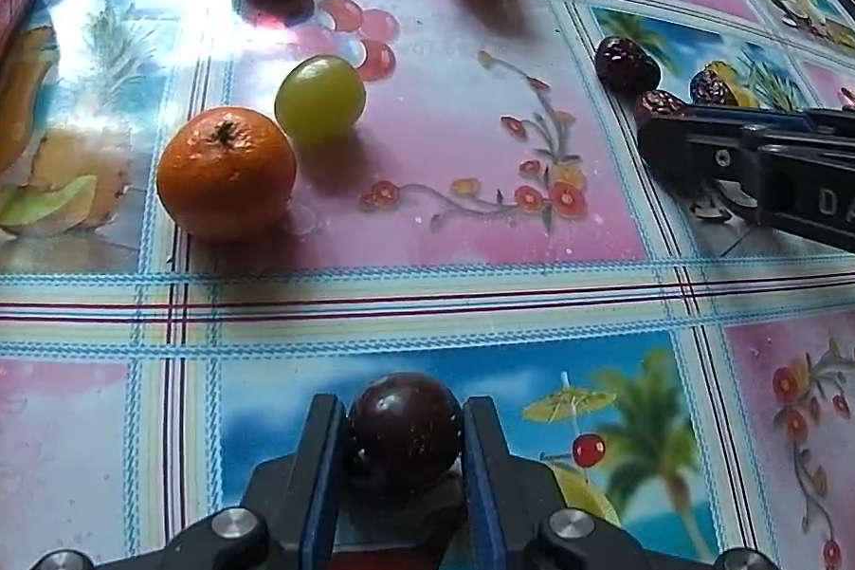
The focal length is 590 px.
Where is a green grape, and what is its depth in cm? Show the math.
Location: (321, 98)
Edges: (291, 71), (349, 130)
Span in the image = √((349 - 291)² + (130 - 71)²) = 83 px
True span ≈ 2.3 cm
Distance from the camera = focal length · true span / span in the image = 590 · 2.3 / 83 = 16.3 cm
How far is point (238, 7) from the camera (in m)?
0.190
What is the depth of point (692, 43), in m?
0.234
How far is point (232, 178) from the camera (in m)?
0.127
